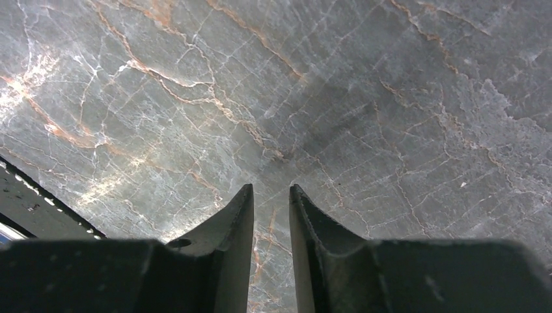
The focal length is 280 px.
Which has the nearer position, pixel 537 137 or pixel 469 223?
pixel 537 137

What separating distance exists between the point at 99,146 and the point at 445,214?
0.692ft

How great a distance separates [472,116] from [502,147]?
0.092 feet

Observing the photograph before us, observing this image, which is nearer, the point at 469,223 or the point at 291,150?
the point at 291,150

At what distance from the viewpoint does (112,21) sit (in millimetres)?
123

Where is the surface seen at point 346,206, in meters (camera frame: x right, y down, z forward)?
(0.045, 0.030, 0.175)

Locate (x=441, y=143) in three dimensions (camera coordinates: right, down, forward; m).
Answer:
(0.089, -0.007, 0.149)

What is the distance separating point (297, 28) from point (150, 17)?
6.4 centimetres

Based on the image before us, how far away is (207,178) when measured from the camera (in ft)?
0.548

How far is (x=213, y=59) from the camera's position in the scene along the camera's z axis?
0.427ft

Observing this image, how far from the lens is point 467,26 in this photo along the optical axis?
0.388 feet

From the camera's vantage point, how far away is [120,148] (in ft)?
0.520

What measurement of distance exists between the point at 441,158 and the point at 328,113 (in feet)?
0.225

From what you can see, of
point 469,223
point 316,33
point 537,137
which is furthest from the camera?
point 469,223

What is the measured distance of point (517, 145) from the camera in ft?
0.483

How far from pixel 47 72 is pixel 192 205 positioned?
10.3 centimetres

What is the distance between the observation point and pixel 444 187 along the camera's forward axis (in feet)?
0.537

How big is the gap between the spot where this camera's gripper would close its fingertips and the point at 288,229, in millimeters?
50

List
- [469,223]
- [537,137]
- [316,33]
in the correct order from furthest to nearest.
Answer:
[469,223]
[537,137]
[316,33]

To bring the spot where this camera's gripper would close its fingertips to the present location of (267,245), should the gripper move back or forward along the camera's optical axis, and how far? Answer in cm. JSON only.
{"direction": "forward", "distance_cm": 4.7}

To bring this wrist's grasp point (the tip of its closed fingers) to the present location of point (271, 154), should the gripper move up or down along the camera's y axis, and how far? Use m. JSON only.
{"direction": "up", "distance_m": 0.019}

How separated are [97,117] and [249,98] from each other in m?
0.083

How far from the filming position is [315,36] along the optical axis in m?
0.123

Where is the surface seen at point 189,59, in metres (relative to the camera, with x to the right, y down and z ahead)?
(-0.040, -0.045, 0.131)

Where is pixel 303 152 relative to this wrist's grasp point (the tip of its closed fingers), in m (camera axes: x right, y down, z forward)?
(0.017, -0.020, 0.005)

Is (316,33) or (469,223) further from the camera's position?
(469,223)

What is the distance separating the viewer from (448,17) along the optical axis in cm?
11.7
